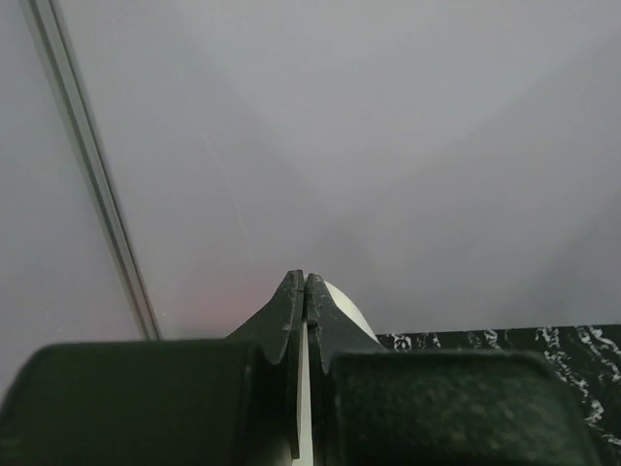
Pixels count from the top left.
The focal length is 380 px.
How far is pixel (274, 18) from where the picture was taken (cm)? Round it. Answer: Pixel (274, 18) sits about 51 cm away.
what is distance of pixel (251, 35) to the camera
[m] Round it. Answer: Its depth is about 0.52 m.
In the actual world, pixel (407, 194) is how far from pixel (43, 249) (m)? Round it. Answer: approx 0.56 m
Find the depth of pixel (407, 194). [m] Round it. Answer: Its depth is about 0.67 m.
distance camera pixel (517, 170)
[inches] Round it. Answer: Somewhere near 26 in.
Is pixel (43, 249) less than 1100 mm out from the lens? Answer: yes
